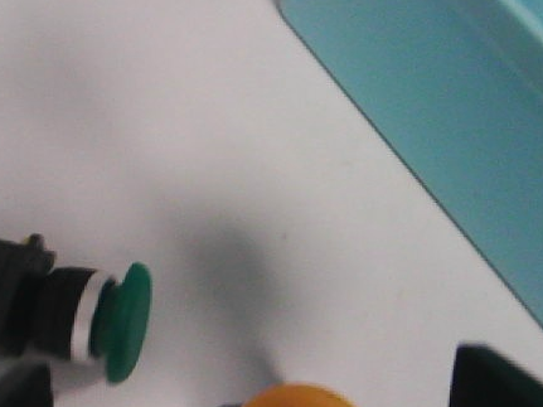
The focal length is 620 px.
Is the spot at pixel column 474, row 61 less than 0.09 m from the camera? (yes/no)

no

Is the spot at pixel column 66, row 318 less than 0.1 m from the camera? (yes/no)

no

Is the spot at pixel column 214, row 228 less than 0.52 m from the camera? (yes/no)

yes

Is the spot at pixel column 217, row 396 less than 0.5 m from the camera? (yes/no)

yes

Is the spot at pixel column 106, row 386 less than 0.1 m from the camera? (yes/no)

no

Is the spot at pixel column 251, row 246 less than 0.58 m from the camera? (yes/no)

yes

